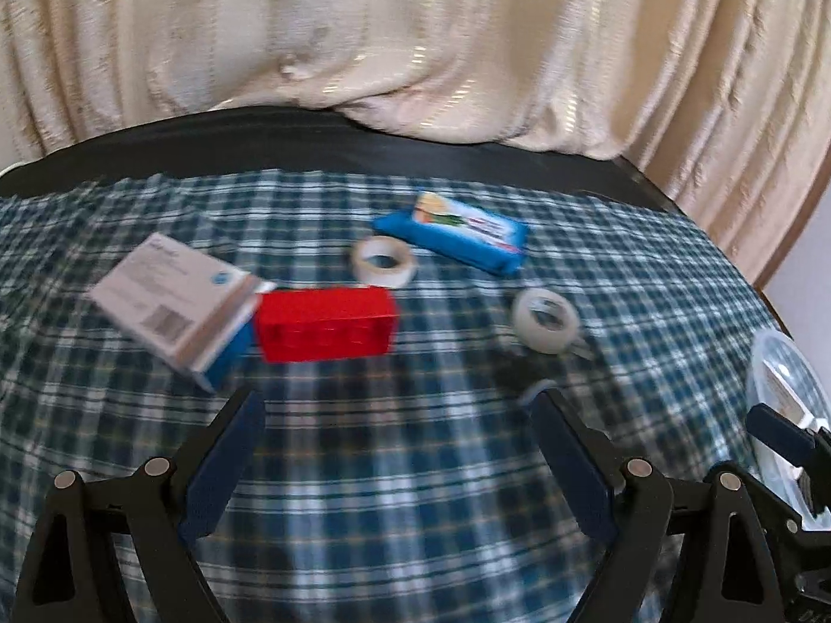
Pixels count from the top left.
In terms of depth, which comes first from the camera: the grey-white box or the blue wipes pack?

the grey-white box

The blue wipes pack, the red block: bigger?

the blue wipes pack

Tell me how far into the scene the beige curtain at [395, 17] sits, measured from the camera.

approx. 0.323 m

